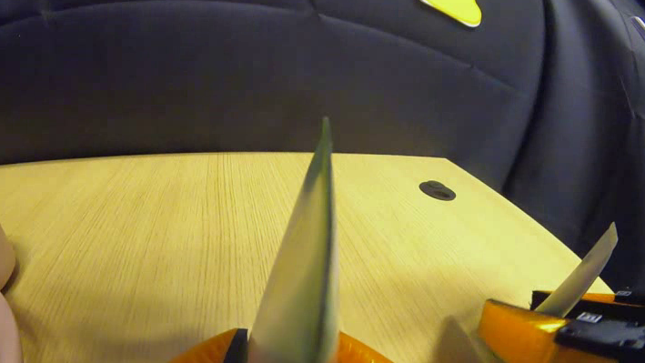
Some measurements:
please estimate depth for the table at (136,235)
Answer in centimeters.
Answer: 21.9 cm
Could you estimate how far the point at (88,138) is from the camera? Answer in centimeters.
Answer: 30.2 cm
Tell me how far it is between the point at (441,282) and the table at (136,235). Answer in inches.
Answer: 10.8 in
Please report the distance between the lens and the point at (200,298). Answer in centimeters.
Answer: 17.6 cm
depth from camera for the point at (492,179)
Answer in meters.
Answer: 0.586 m
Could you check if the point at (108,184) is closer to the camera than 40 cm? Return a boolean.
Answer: true
